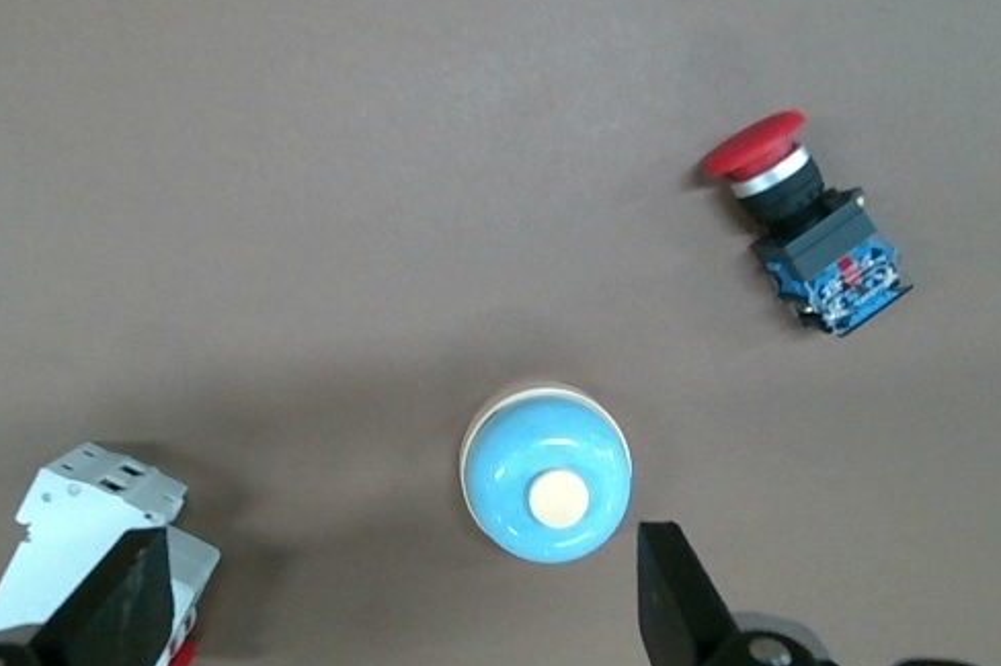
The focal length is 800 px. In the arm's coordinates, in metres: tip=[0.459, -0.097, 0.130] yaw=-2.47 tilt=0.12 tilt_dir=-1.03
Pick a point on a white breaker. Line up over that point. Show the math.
White breaker: pixel (89, 494)
Where the gripper would land: (418, 406)
Error right in the picture ~ -0.111 m
Error up in the picture ~ -0.022 m
Picture right, in the arm's axes = (cos(yaw), sin(yaw)) = (cos(-2.47), sin(-2.47)) = (-0.783, -0.622)
Picture up, in the arm's axes = (-sin(yaw), cos(yaw)) = (0.622, -0.783)
Move = error right * picture right + error up * picture up = -0.111 * (-0.783, -0.622) + (-0.022) * (0.622, -0.783) = (0.073, 0.086) m
New position = tip + move = (0.459, -0.097) + (0.073, 0.086) = (0.532, -0.011) m
Length of the move = sqrt(0.073**2 + 0.086**2) = 0.113 m
Lined up before the move (within 0.02 m)? 0.113 >= 0.02, so no
